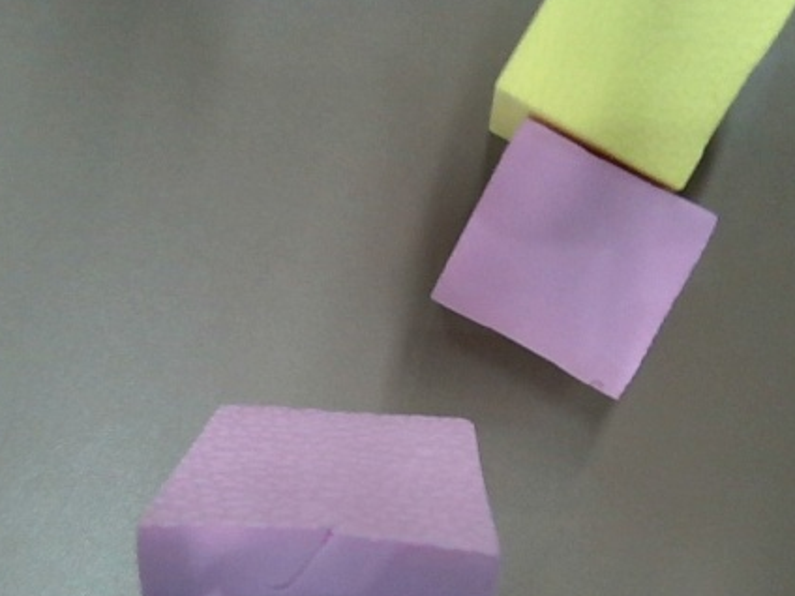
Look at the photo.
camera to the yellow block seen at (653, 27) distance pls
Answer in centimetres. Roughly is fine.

20 cm

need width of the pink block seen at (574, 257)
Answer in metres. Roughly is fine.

0.06 m

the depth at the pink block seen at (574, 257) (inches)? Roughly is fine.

8 in

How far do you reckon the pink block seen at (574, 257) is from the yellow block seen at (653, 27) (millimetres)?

67 mm

